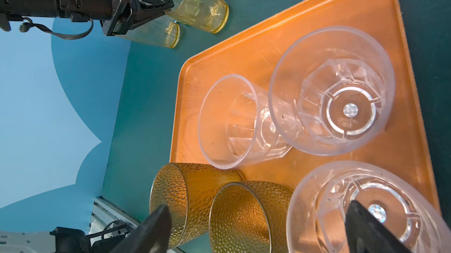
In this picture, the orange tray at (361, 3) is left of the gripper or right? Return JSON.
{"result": "right"}
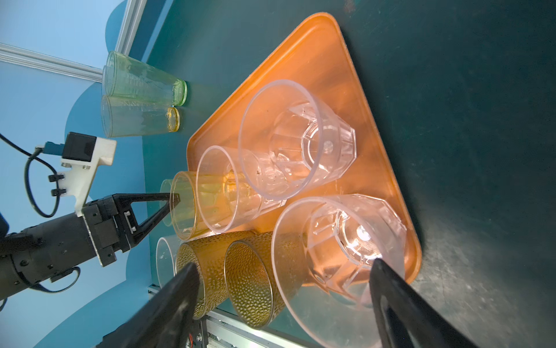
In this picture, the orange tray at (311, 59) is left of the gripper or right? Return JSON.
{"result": "right"}
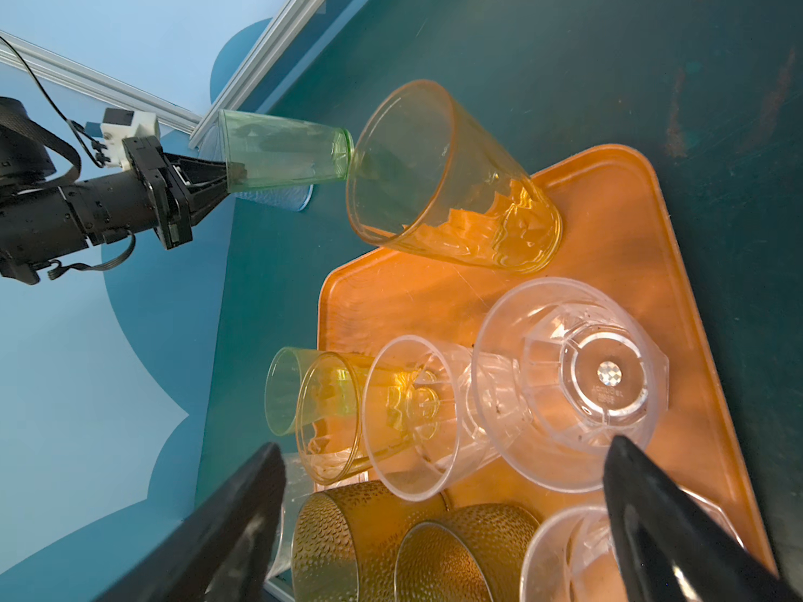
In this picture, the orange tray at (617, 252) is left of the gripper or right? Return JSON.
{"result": "right"}
